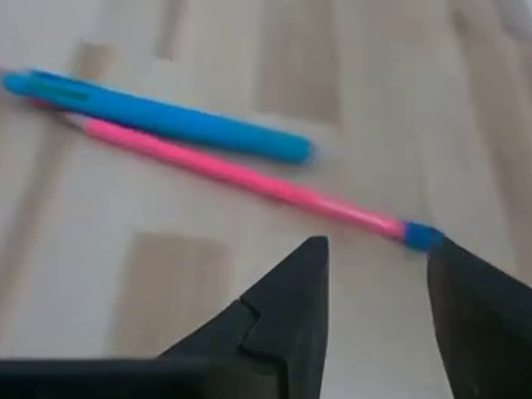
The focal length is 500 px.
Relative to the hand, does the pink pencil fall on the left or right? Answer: right
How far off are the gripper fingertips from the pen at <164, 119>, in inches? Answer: 5.7
